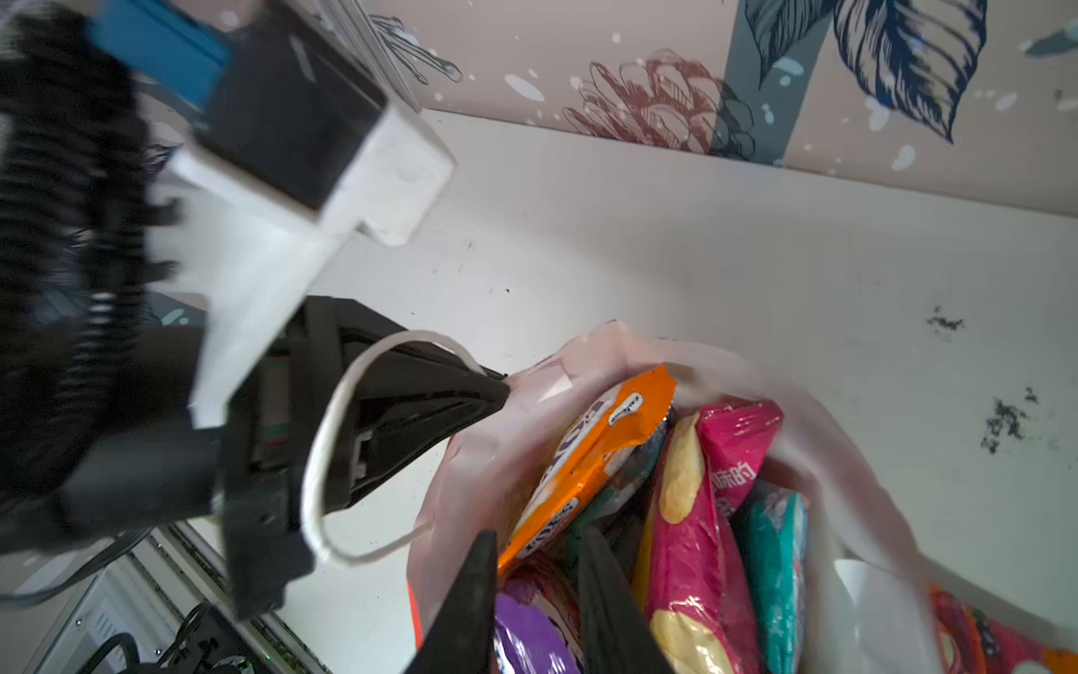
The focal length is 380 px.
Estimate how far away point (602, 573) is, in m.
0.076
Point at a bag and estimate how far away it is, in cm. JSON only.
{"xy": [866, 635], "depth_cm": 15.8}
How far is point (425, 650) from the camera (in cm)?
6.0
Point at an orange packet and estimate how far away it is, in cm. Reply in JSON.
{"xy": [623, 417], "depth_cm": 20.2}
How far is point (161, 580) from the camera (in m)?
0.494
